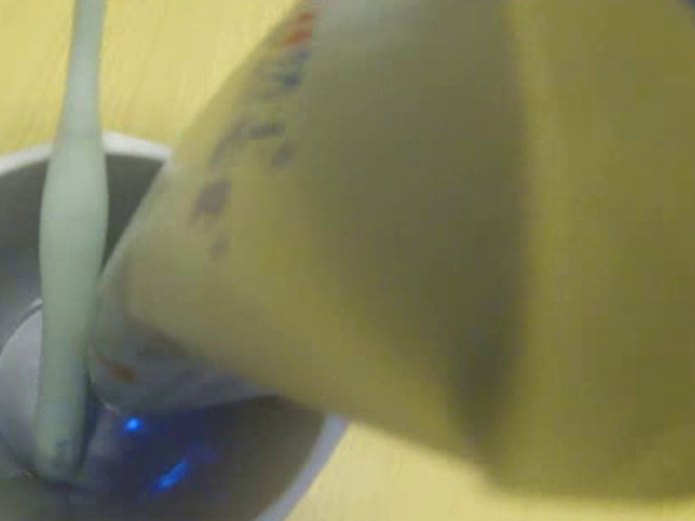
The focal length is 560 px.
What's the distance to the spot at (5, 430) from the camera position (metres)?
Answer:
Around 0.124 metres.
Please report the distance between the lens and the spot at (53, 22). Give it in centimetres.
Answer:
Around 19.0 centimetres.
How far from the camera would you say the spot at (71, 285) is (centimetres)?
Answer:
Around 8.5 centimetres.
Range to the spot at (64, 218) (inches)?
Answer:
Around 3.1 inches.
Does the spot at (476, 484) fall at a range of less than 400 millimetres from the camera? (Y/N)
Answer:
Y.
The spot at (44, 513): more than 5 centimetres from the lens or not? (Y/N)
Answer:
Y.
